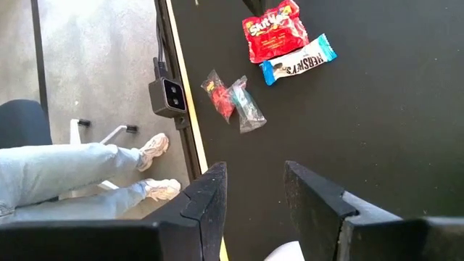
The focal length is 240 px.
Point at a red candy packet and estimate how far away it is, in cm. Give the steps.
Position in the image: (276, 35)
Edge pixels: (247, 40), (300, 21)
Apparent size = sqrt((300 - 247)^2 + (40 - 21)^2) = 56 px
Physical size: about 7.5 cm
Depth = focal length * physical size / apparent size = 240 * 7.5 / 56 = 32.1 cm
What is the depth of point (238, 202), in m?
0.32
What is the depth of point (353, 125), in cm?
28.5
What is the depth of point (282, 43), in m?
0.31
